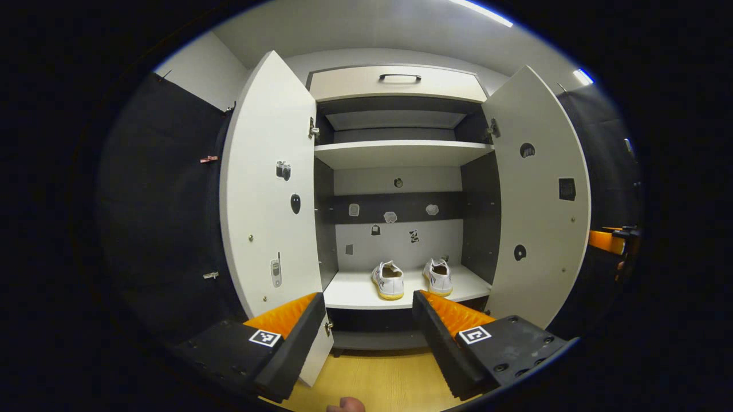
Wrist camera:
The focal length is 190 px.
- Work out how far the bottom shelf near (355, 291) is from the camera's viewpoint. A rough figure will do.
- 47 centimeters.
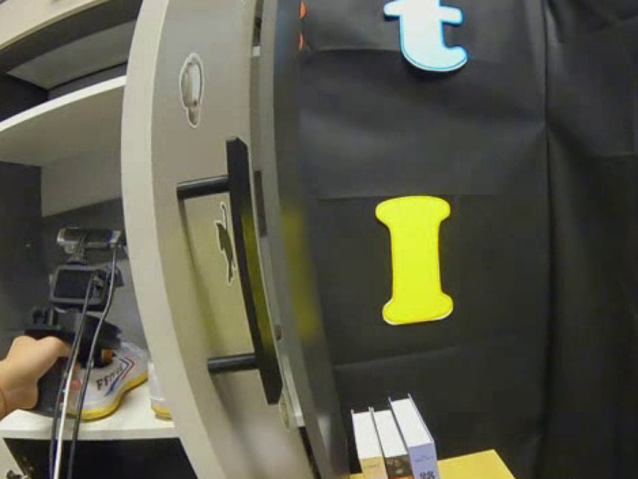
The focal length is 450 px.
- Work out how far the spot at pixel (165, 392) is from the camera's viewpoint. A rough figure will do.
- 18 centimeters.
